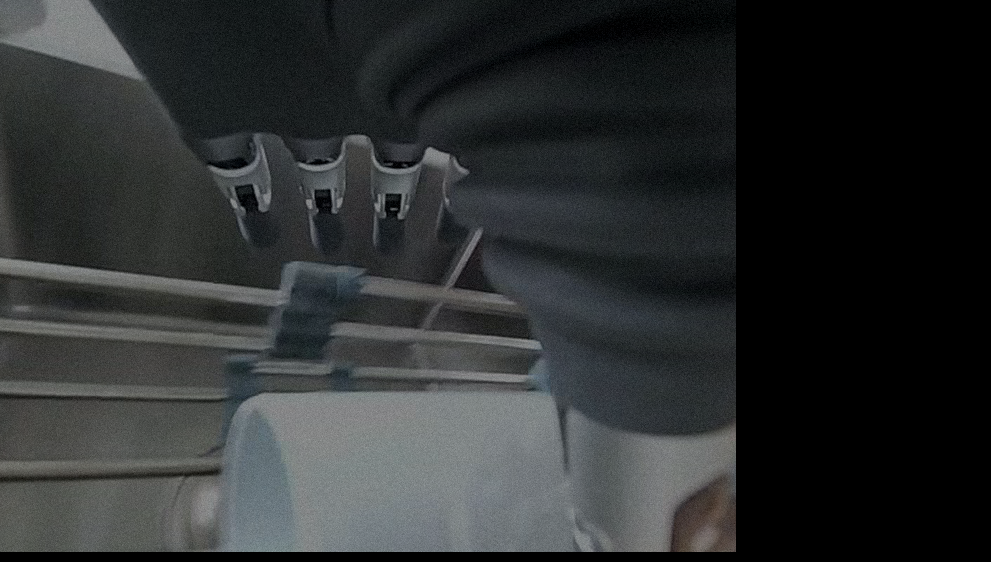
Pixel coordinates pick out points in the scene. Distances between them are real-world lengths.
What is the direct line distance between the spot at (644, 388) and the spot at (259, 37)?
7.7 cm
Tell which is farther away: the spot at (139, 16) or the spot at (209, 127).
The spot at (209, 127)
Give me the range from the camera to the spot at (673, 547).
7.8 cm
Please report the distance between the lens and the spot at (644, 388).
6.0 cm
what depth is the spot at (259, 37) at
6.9 cm
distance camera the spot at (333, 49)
6.8 cm
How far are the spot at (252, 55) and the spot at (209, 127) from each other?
2.9 cm
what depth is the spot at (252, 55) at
7.4 cm
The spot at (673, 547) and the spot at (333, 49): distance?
10.6 cm
